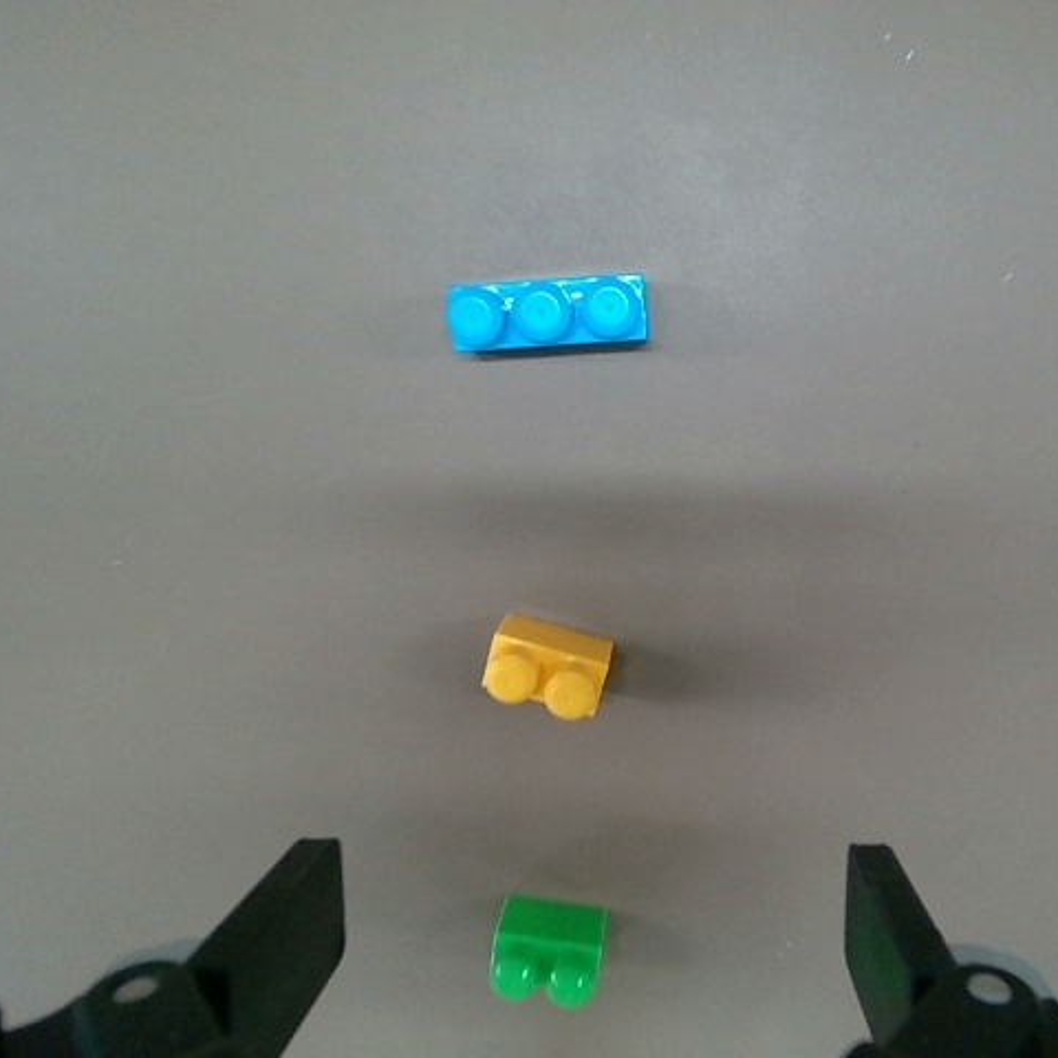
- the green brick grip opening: 6 centimeters
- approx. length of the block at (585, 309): 9 centimeters
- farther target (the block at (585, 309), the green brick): the green brick
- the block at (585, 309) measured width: 3 centimeters
